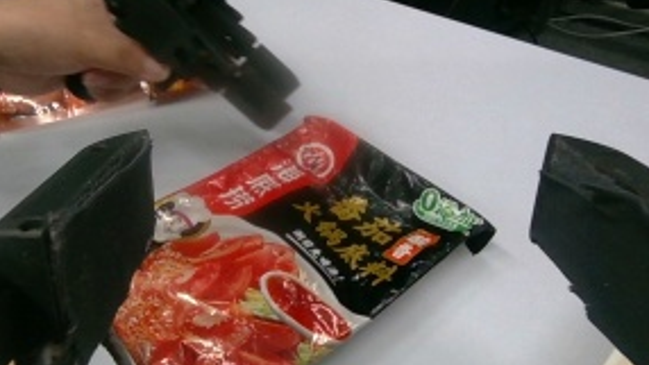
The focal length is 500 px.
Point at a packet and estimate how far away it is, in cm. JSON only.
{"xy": [309, 232], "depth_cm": 28.9}
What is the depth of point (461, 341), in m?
0.251
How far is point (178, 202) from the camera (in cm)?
30.9
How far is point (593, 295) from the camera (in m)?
0.079
